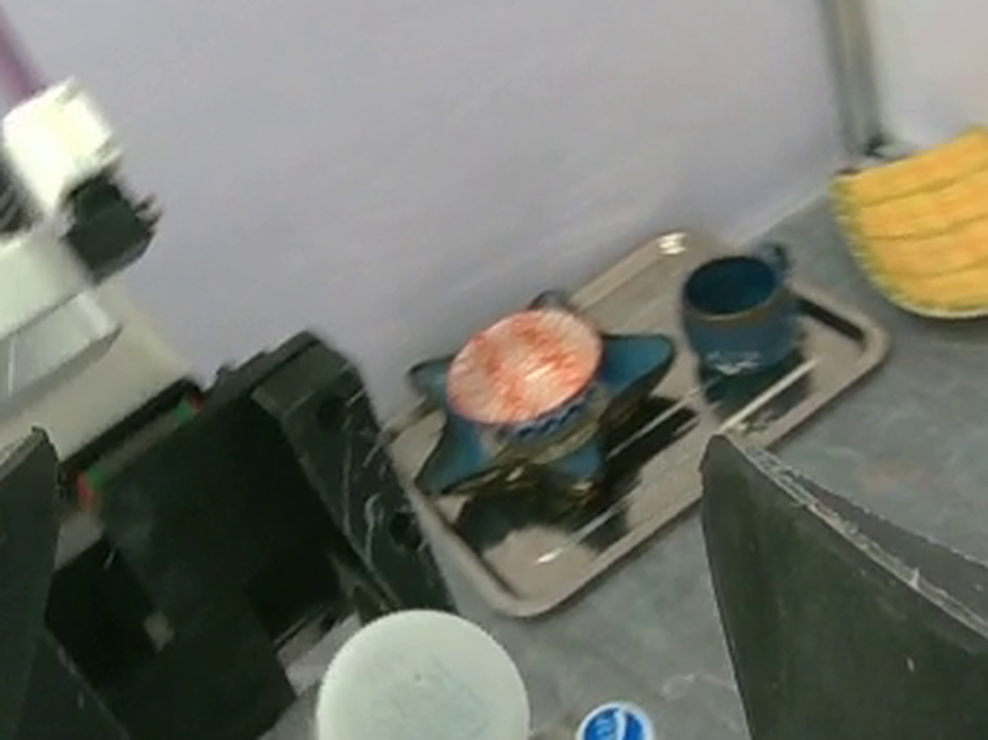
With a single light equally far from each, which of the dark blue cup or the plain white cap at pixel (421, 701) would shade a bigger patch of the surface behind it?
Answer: the dark blue cup
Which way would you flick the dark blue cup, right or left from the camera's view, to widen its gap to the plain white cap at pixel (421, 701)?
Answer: right
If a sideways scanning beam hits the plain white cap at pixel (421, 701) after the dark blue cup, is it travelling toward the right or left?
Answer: left
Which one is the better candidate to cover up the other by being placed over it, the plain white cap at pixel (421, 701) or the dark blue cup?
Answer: the dark blue cup
